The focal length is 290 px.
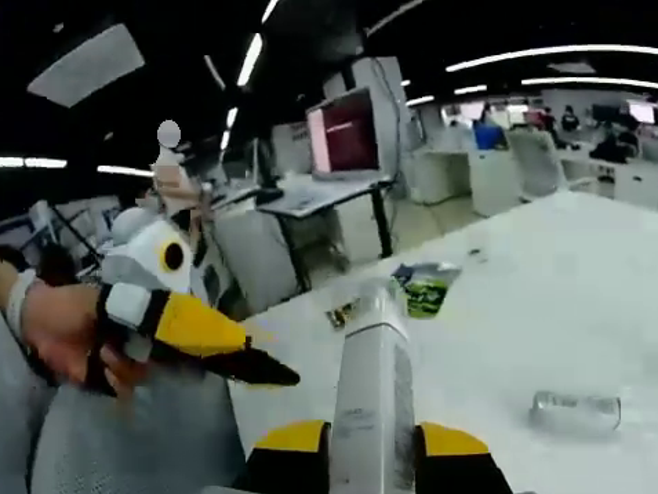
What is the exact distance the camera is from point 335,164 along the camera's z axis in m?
0.830

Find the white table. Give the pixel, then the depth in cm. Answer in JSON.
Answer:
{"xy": [577, 290], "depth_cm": 30.2}

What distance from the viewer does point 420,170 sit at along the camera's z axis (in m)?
3.456

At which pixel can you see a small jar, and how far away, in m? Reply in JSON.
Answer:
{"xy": [577, 411], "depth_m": 0.133}

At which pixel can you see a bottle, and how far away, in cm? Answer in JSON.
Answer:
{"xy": [374, 400], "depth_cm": 9.2}

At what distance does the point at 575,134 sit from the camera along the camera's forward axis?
3.456m

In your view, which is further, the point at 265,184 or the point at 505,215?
the point at 265,184

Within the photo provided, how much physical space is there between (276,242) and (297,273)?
233 mm

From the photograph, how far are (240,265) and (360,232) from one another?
0.854 metres

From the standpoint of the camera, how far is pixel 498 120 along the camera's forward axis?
4311 mm

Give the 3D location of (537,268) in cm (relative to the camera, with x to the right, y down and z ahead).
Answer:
(33.5, 2.4, 38.6)

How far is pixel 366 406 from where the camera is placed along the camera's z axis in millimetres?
91

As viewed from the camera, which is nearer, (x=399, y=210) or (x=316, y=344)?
(x=316, y=344)

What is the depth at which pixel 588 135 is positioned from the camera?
324.4cm

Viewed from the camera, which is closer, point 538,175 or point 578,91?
point 538,175

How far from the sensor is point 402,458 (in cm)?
7.8

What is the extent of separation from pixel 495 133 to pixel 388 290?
2985mm

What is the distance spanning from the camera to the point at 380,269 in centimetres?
52.2

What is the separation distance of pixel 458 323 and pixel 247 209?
1496 millimetres

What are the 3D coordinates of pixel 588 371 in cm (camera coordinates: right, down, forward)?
(25.6, 11.6, 18.4)
